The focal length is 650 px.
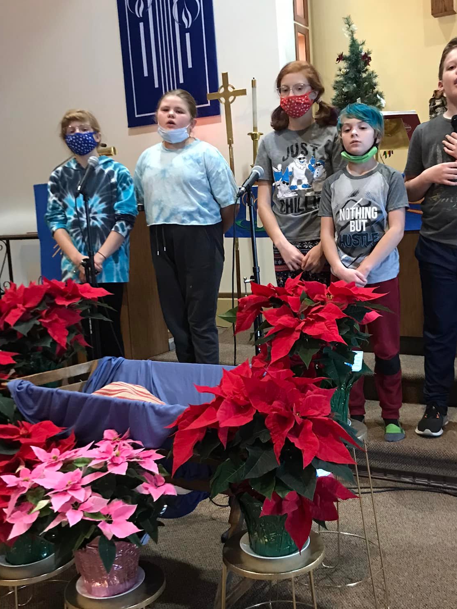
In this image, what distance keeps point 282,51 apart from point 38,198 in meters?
1.88

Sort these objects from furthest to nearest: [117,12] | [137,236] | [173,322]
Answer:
1. [117,12]
2. [137,236]
3. [173,322]

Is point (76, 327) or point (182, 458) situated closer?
point (182, 458)

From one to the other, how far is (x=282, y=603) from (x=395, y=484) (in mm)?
815

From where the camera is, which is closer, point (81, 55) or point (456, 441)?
point (456, 441)

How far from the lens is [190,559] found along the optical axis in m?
1.94

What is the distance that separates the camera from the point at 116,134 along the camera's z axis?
501cm

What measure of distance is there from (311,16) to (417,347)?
11.3 feet

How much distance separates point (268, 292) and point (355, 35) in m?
4.31

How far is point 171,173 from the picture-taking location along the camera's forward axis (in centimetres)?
257

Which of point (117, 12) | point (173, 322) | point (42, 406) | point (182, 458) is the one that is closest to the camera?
point (182, 458)

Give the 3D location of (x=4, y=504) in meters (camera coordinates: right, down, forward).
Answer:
(-0.48, 0.43, 1.41)

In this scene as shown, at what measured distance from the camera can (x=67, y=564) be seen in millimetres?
1582

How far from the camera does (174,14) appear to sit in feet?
15.2

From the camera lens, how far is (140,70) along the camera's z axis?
4.81 m

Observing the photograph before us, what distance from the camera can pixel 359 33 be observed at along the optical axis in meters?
5.18

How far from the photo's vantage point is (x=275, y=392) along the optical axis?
121 cm

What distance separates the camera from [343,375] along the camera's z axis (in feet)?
4.84

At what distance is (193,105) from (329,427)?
5.85 feet

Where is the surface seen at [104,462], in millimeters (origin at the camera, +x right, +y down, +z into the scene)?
(-255, 328, 1361)

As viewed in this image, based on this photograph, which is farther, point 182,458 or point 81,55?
point 81,55

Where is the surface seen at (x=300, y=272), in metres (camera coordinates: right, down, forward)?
(0.26, -0.12, 2.33)

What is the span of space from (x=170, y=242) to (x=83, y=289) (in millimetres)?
688
